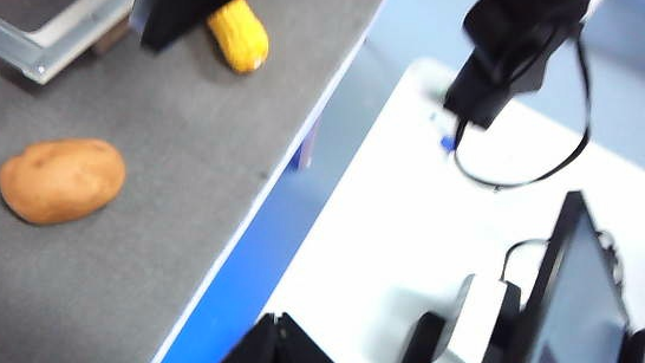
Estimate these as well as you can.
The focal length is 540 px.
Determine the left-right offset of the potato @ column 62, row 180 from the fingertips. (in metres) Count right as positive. -0.168
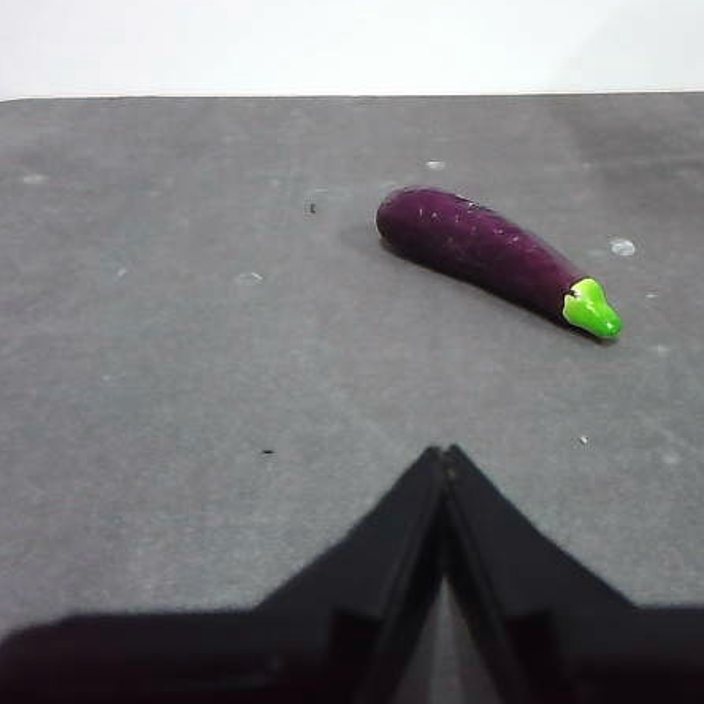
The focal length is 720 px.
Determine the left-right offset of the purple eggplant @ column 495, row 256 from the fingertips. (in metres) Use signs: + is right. +0.029
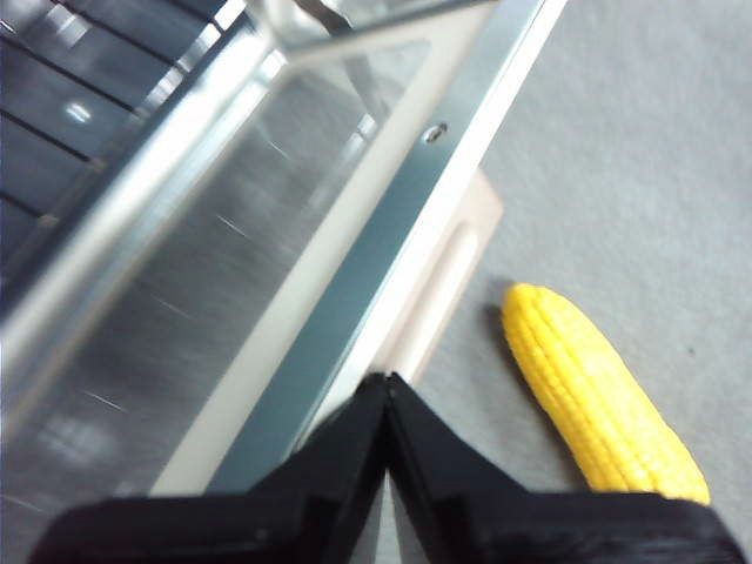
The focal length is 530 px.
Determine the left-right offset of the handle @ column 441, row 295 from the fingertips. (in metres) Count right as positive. +0.015
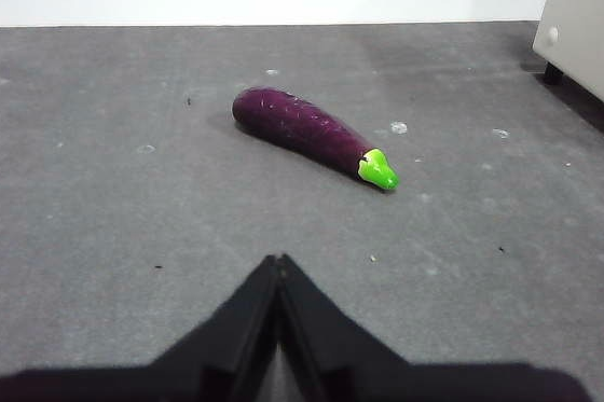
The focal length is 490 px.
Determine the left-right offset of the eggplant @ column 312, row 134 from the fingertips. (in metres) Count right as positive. +0.028
